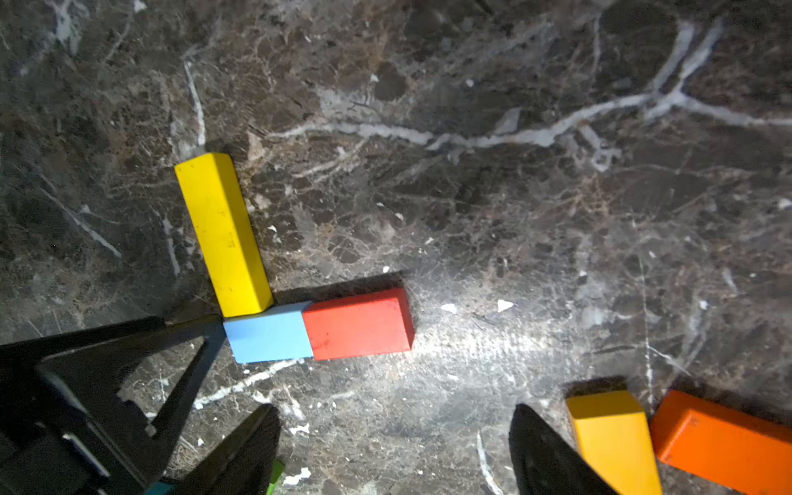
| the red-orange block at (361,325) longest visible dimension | 60mm. |
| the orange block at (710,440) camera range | 122mm. |
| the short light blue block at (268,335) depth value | 168mm. |
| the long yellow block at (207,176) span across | 32mm. |
